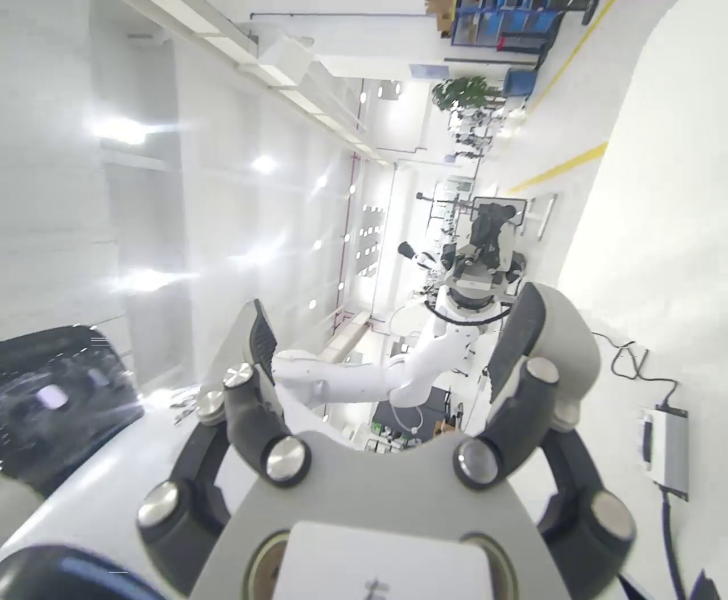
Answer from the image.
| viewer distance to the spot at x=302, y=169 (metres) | 6.12 |
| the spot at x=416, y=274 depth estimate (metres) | 7.73 |
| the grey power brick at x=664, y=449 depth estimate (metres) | 0.88 |
